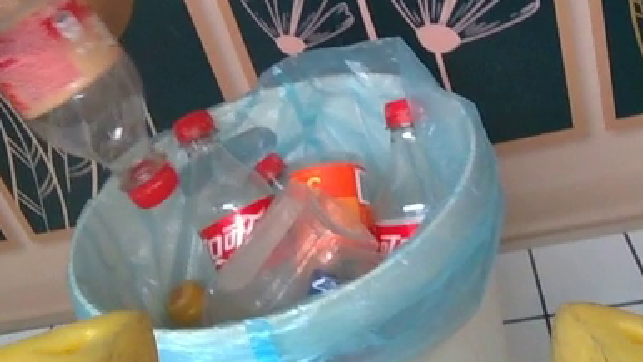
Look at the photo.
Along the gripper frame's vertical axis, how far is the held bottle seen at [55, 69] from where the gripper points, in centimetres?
5.7 centimetres down
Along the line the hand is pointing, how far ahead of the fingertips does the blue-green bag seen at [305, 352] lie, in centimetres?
approx. 14.7 centimetres
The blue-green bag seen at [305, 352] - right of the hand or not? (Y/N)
N
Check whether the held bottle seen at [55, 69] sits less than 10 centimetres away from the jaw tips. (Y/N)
N
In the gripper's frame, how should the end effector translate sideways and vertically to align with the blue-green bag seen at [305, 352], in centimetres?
1.6 centimetres to the left; 16.2 centimetres down
